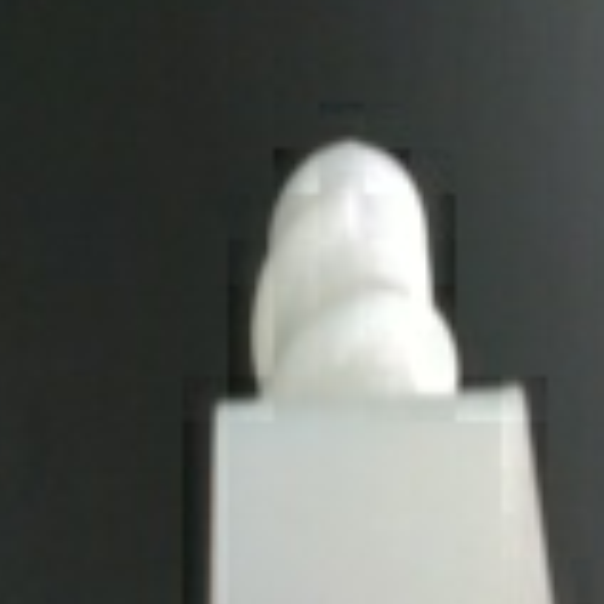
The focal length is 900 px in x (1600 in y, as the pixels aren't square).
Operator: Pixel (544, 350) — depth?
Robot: around 25.9cm
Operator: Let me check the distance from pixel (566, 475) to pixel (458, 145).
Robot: around 6.2cm
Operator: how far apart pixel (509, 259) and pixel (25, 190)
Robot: around 13.9cm
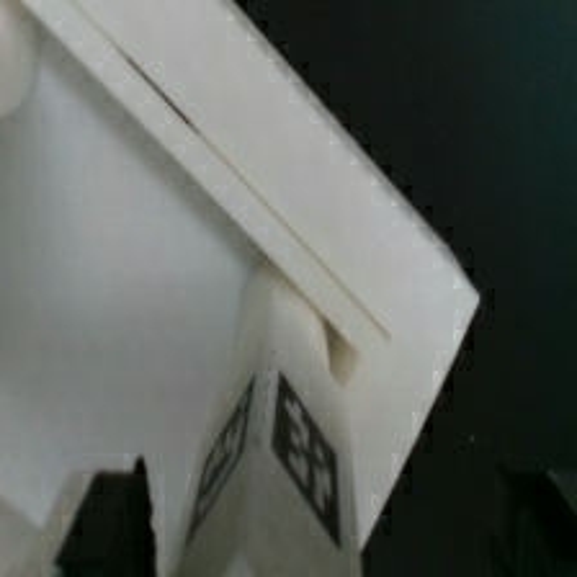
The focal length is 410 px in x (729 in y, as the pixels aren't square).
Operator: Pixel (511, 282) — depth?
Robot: around 15.9cm
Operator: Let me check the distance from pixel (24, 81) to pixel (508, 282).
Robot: around 17.7cm
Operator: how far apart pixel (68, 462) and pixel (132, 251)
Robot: around 6.3cm
